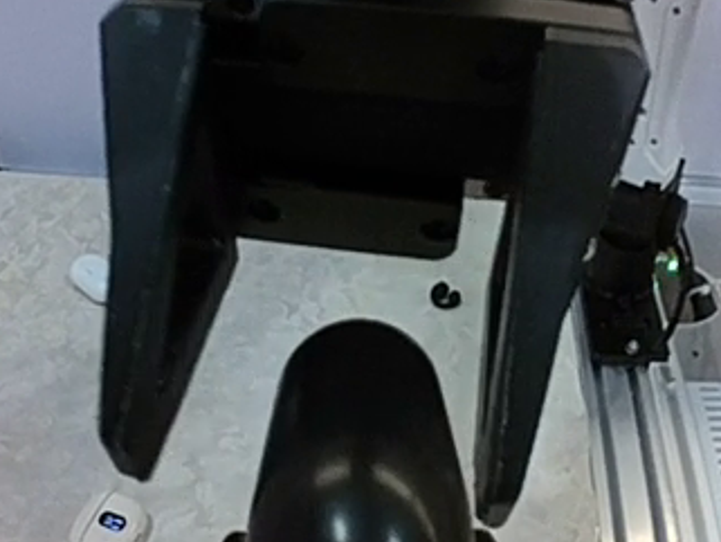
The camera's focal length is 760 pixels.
Looking through the camera, the point at x=149, y=5 is about 12.6 centimeters away.
From the lens, the point at x=612, y=498 is about 51.8 centimeters away.
In this photo, of the point at x=582, y=129 and the point at x=93, y=522, the one closer to the camera is the point at x=582, y=129.
